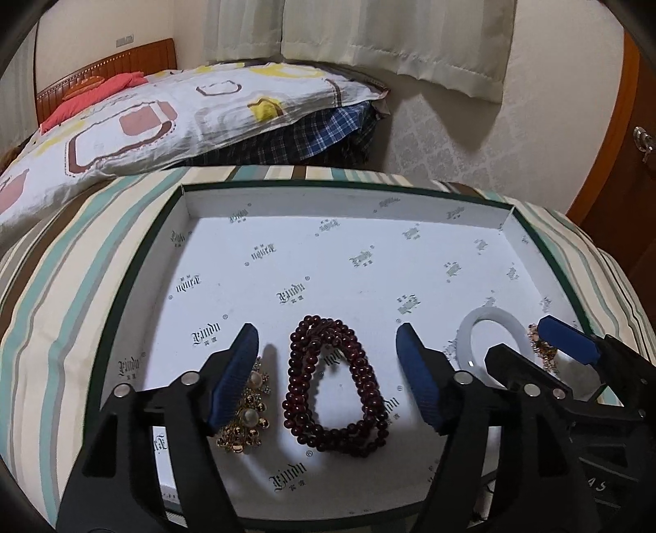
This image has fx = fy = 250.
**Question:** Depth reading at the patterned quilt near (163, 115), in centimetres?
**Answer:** 39.0 centimeters.

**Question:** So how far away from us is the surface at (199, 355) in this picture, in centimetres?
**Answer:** 12.4 centimeters.

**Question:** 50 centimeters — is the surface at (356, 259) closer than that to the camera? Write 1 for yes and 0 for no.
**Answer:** 1

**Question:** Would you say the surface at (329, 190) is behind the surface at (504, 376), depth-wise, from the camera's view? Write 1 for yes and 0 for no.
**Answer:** 1

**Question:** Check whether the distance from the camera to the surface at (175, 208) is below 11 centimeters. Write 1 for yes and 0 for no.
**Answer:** 0

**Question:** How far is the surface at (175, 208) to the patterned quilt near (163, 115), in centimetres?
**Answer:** 42.7 centimeters.

